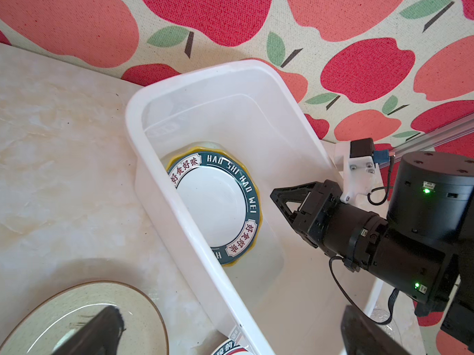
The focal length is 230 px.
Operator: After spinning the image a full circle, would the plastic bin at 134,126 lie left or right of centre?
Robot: Left
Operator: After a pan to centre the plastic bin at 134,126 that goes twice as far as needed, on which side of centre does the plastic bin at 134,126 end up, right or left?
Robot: Right
